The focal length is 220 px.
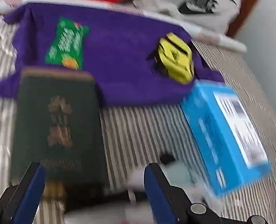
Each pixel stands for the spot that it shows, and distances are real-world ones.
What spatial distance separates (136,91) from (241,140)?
0.516ft

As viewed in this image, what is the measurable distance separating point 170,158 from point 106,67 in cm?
16.5

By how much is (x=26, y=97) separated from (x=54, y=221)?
0.399 ft

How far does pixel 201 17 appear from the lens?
1.678ft

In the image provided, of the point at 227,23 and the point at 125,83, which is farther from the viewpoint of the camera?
the point at 227,23

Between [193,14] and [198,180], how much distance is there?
16.25 inches

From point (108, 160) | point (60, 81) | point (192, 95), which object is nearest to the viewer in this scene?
point (60, 81)

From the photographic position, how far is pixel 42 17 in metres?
0.328

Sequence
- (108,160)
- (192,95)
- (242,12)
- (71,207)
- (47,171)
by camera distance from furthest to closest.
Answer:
(242,12) > (192,95) > (108,160) > (71,207) > (47,171)

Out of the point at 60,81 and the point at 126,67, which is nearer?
the point at 60,81

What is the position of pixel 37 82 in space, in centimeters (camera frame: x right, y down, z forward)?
(-9.4, -2.9, 18.8)

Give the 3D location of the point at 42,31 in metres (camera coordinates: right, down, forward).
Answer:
(-0.156, -0.140, 0.321)

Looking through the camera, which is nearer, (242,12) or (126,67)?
(126,67)

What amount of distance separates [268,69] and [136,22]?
53.5 cm

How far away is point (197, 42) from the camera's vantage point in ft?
1.761

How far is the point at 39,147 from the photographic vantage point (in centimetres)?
15.1

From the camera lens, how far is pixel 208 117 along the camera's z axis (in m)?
0.284

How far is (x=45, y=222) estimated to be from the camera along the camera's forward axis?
171 millimetres

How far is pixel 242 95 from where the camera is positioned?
47.0 cm

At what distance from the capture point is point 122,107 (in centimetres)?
29.6

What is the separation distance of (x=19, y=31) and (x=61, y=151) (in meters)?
0.219

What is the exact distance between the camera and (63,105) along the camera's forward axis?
0.183m

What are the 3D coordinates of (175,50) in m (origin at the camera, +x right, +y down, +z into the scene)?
(0.074, -0.114, 0.392)
